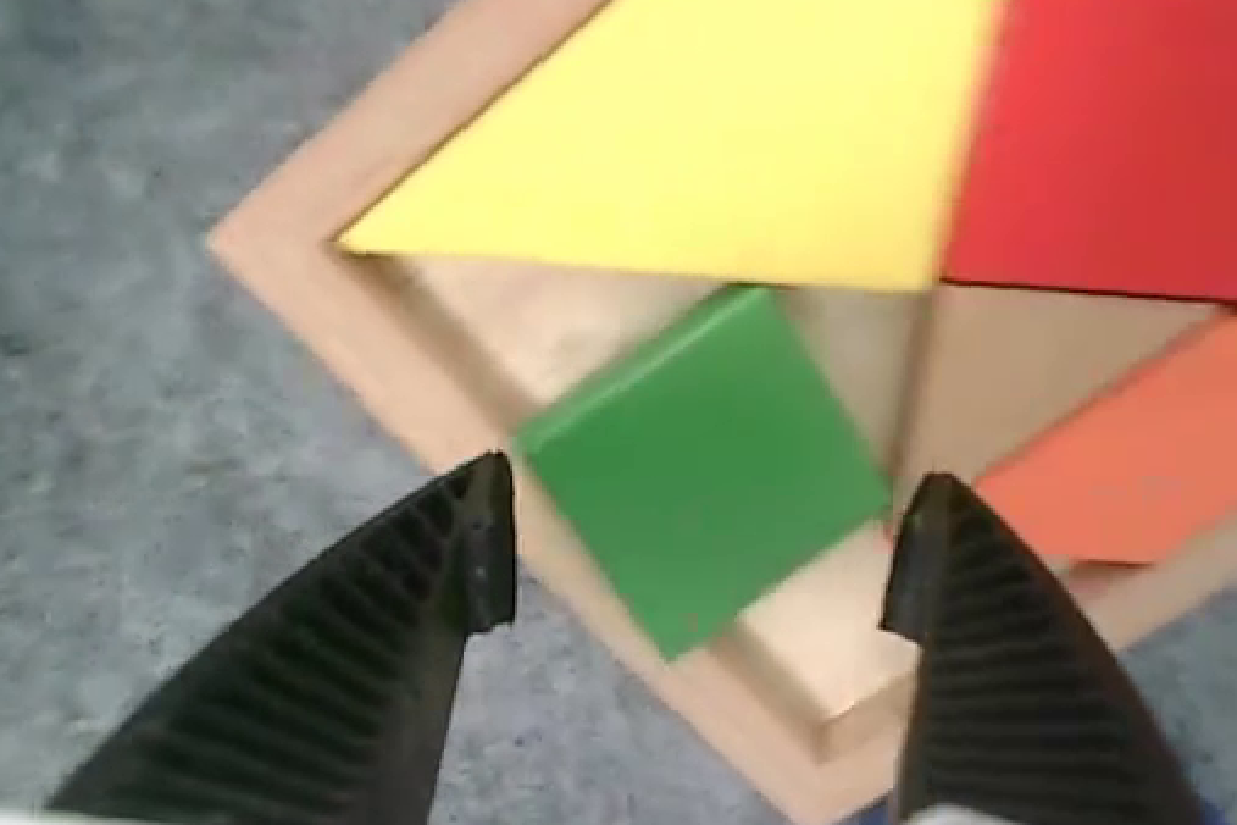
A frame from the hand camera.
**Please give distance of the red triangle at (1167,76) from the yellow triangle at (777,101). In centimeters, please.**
4.2 cm

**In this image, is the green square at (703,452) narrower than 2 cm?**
no

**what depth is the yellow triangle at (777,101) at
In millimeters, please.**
123 mm

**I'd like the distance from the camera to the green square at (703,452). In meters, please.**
0.138 m

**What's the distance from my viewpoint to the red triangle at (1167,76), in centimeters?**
12.2 cm

